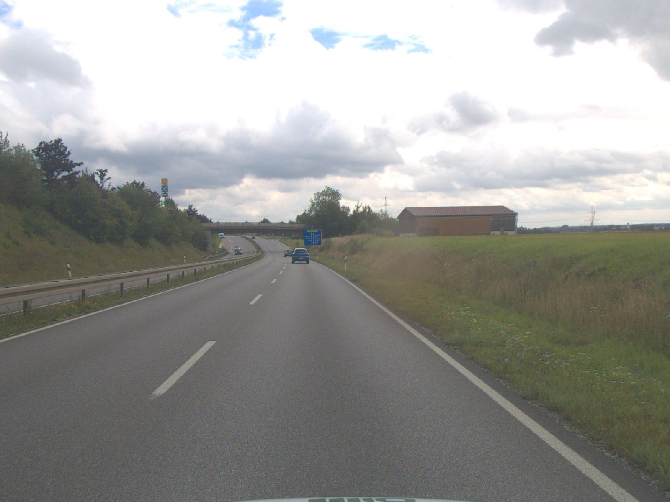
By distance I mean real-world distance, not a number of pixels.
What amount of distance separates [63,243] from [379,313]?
176 ft

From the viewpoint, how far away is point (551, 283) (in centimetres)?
1890

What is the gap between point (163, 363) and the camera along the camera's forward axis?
903cm

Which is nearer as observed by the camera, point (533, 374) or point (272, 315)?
point (533, 374)

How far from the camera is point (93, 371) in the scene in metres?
8.50

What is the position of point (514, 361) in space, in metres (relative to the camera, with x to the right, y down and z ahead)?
(2.45, 1.44, 9.29)

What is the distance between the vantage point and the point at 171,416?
625 cm

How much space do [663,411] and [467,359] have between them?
317 centimetres

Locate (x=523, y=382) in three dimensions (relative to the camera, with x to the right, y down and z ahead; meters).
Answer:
(2.18, 1.45, 7.85)

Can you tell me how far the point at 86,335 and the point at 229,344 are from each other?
312cm

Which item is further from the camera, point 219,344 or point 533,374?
point 219,344

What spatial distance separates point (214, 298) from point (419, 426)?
15937mm

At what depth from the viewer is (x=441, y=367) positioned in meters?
8.86

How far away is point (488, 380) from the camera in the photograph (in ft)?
26.4

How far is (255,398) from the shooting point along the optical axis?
6.99 meters

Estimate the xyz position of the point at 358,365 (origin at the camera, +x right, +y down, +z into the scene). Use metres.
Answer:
(0.31, 1.46, 9.03)

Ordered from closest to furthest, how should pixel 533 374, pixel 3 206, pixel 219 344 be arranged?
pixel 533 374, pixel 219 344, pixel 3 206

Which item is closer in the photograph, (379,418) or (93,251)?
(379,418)

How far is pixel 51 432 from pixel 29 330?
348 inches

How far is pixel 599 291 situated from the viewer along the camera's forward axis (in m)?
15.6

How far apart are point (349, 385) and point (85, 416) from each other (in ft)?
9.45

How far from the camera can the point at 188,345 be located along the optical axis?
10799 millimetres

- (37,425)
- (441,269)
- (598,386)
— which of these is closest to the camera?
(37,425)
